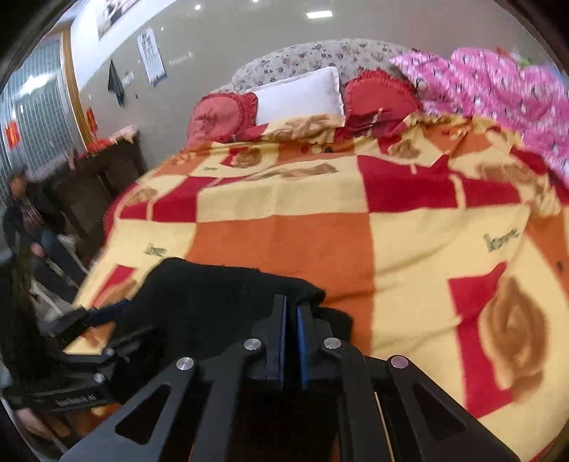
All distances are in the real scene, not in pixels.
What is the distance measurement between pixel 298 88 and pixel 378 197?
0.667 m

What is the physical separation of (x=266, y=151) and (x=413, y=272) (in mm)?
649

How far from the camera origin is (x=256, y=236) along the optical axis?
0.266 meters

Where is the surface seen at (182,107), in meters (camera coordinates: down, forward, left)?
(-0.952, 1.169, 0.728)

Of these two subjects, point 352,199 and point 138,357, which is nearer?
point 138,357

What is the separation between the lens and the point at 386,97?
1.874ft

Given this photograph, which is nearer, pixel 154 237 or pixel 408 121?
pixel 154 237

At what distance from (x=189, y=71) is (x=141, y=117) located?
61.8 centimetres

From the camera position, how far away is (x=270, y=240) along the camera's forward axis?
0.256 meters

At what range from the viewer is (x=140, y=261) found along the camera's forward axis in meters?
0.305

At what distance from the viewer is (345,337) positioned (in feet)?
0.466

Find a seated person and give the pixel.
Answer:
(25, 220)

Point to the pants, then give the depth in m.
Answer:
[228,299], 0.145 m

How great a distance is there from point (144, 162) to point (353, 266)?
6.721 feet

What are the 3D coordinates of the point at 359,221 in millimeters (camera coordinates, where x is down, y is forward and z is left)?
(-27, 242, -82)

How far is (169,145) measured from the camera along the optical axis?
4.604 feet

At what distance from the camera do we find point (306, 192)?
0.267m

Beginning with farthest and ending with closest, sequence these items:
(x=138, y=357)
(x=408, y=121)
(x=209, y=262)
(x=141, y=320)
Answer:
(x=408, y=121) > (x=209, y=262) > (x=141, y=320) > (x=138, y=357)

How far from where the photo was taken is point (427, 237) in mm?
207
